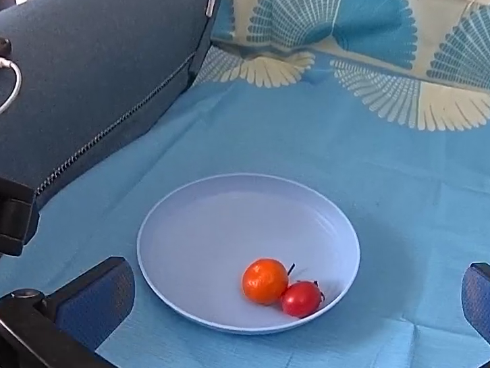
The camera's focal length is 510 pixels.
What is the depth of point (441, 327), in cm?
39.7
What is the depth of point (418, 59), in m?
0.74
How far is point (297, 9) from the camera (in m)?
0.75
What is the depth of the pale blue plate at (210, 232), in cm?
44.4
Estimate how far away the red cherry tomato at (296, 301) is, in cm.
40.6
